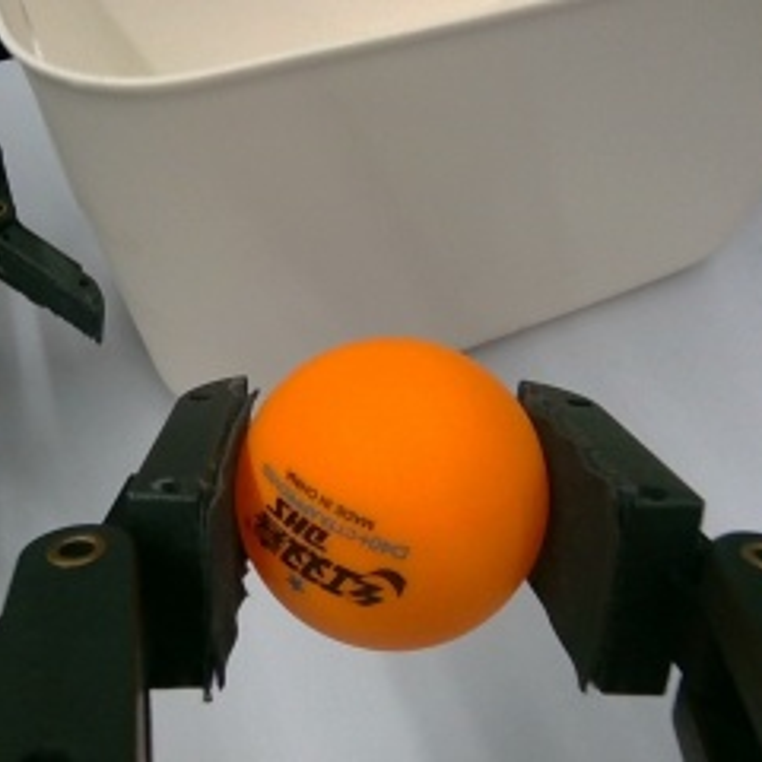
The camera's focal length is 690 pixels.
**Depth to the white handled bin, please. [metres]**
0.171 m

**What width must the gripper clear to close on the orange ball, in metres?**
0.033 m

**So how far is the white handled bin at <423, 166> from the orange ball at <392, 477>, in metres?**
0.126 m

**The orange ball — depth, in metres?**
0.063 m

